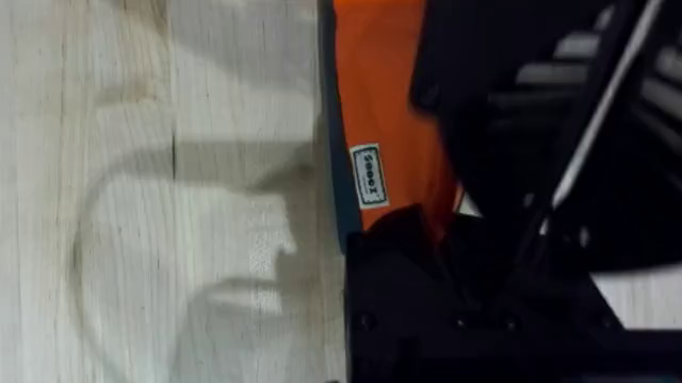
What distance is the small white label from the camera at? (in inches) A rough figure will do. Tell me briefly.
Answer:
It's roughly 8 inches from the lens.
